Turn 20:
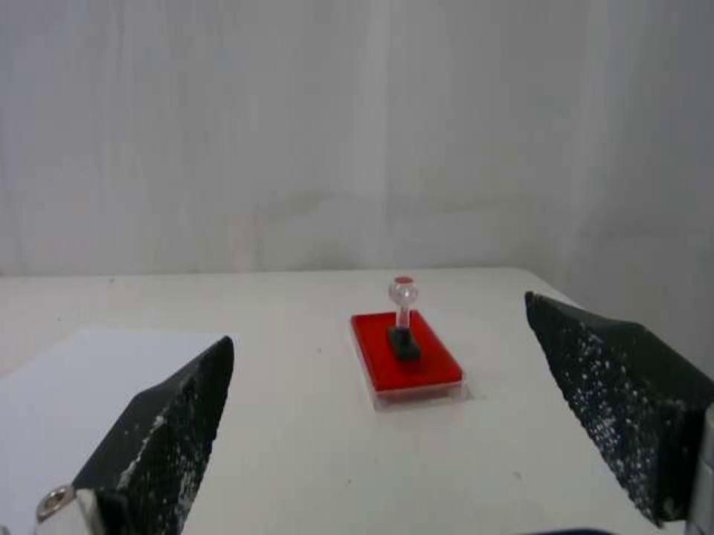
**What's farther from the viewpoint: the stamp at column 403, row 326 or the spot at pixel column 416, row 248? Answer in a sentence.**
The spot at pixel column 416, row 248, it's more distant.

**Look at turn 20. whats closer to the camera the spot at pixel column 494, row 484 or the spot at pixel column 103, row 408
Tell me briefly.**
The spot at pixel column 494, row 484, I think.

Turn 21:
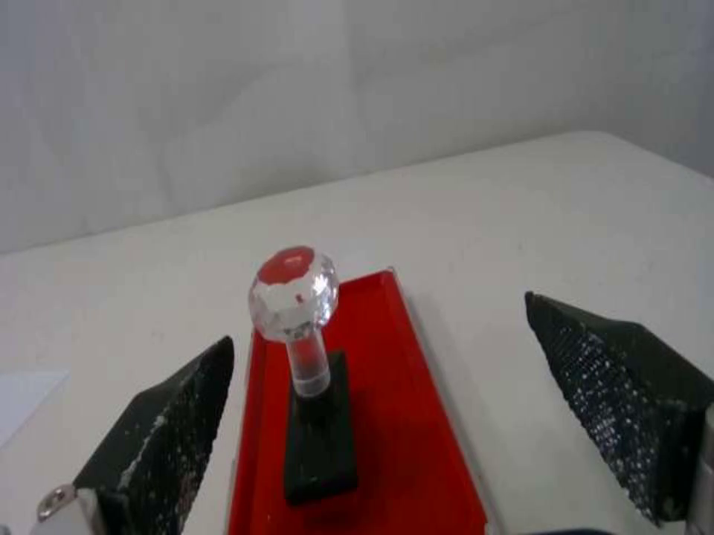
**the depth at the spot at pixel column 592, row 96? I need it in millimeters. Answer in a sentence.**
It's about 398 mm away.

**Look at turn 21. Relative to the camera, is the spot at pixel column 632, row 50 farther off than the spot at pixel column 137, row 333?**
yes

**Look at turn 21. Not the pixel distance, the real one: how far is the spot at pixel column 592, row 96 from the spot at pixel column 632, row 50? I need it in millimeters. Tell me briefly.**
Around 49 mm, point to point.

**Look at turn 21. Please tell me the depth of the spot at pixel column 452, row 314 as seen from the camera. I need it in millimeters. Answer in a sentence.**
It's roughly 232 mm from the lens.

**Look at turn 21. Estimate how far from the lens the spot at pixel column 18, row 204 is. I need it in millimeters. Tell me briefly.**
Close to 423 mm.

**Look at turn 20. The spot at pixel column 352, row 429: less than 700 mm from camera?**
yes

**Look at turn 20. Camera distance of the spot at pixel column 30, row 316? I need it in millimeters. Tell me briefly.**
About 509 mm.

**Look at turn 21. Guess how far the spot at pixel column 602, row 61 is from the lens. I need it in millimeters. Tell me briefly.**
384 mm.

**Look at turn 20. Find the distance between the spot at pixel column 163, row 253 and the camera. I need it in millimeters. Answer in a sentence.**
It's about 632 mm away.

